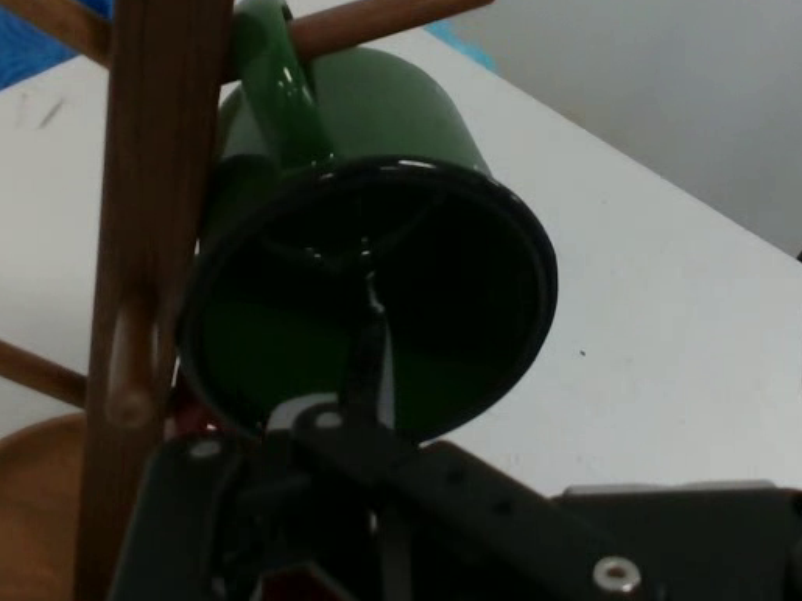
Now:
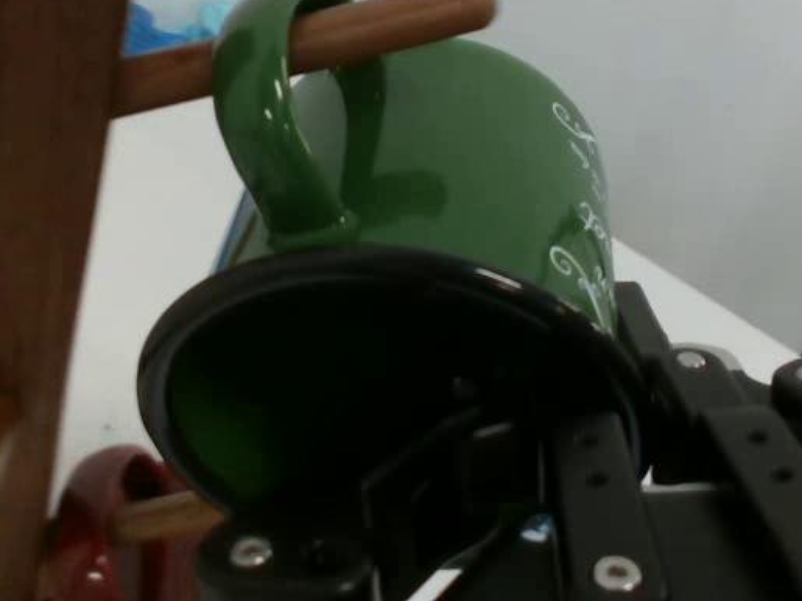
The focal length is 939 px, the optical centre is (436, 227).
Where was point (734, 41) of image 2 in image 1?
out of view
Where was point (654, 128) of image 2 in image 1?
[659, 44]
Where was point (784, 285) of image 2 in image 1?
[783, 190]
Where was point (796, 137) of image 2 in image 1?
[795, 49]
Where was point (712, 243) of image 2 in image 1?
[715, 153]
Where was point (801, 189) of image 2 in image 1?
[799, 98]
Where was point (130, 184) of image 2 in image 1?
hidden
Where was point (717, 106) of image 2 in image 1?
[719, 21]
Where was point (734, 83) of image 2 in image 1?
out of view
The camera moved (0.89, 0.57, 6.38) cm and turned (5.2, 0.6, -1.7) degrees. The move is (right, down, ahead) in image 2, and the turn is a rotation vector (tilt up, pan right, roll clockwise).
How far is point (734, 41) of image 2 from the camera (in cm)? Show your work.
In image 1: out of view, so can't triangulate
Depth ≈ 95.0 cm
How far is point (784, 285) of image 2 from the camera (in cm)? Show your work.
In image 1: (783, 190)
Lens distortion: small
Corrected for the turn = (783, 190) rotated by (-5.2, -0.6, 1.7) degrees = (772, 285)
Shift in x = 772 - 784 = -12 px
Pixels from centre = 772 - 436 = 336 px
Depth = (focal length * move right - pixels from centre * move ahead) / shift = (939 * 0.89 - 336 * 6.38) / (-12) = (835.71 - 2143.68) / (-12) = -1307.97 / (-12) = 109.0 cm
